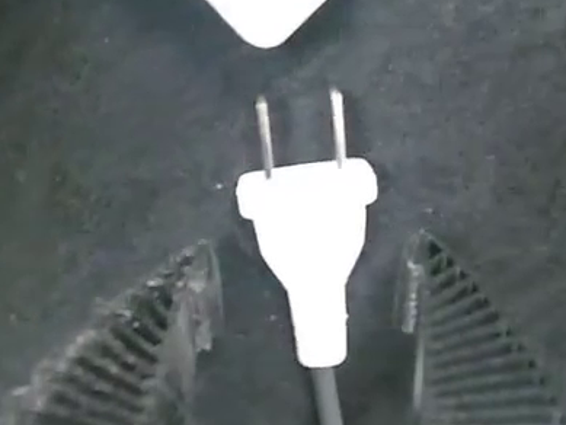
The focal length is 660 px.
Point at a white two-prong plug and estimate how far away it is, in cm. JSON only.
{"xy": [306, 208], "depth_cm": 12.0}
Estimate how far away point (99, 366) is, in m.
0.095
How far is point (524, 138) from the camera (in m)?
0.131
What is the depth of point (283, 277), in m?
0.125
